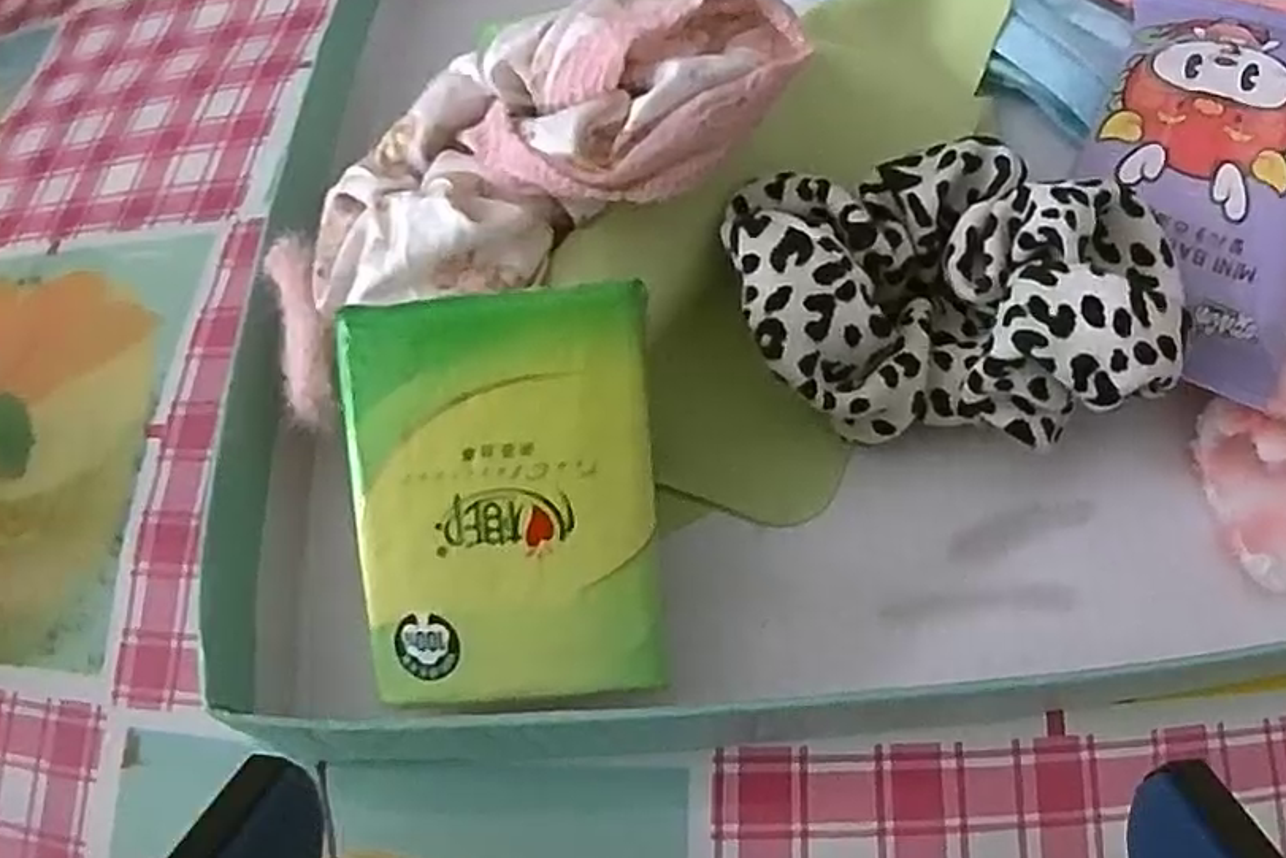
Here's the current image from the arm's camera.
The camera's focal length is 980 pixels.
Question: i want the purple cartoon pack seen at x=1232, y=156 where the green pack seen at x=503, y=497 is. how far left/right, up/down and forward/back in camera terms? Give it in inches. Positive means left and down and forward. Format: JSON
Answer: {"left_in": 5.6, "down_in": 2.8, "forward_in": -1.3}

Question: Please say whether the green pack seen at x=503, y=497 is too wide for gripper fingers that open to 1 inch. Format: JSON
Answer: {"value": true}

